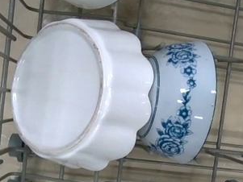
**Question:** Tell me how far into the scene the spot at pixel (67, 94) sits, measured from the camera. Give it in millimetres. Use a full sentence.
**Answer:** From where the picture was taken, the spot at pixel (67, 94) is about 264 mm away.

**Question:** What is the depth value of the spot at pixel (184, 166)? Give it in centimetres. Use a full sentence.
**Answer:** The range from the camera to the spot at pixel (184, 166) is 37.6 cm.

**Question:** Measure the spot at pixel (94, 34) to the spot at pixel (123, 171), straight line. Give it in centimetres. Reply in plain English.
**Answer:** Straight-line distance, the spot at pixel (94, 34) to the spot at pixel (123, 171): 18.8 cm.

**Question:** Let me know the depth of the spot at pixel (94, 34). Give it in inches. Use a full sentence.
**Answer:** The estimated depth of the spot at pixel (94, 34) from the camera is 9.9 in.

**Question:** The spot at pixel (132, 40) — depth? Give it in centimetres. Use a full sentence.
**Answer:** Along the camera's viewing axis, the spot at pixel (132, 40) is 27.3 cm out.

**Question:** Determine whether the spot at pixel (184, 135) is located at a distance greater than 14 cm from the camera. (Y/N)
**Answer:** Y

